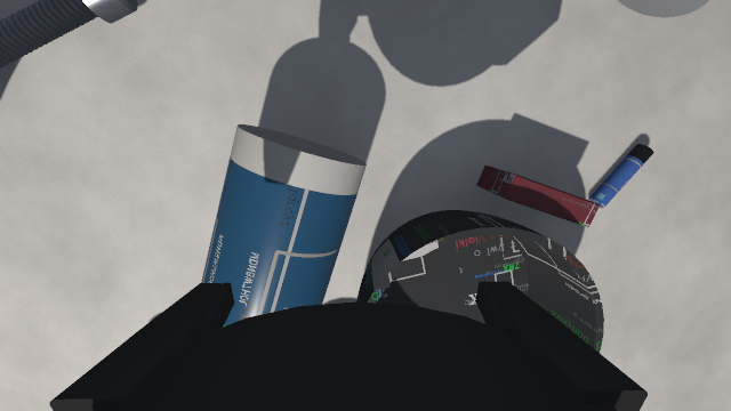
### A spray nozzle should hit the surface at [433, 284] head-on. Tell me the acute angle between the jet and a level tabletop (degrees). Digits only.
90

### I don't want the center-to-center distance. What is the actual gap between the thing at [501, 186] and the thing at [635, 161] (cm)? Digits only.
2.1

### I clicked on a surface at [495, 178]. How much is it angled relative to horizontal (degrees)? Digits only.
90

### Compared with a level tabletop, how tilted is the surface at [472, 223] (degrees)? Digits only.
88

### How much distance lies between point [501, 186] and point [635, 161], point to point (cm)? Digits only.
9.8

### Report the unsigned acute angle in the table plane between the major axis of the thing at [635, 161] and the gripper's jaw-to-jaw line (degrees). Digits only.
53

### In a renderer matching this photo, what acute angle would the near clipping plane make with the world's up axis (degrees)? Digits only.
75

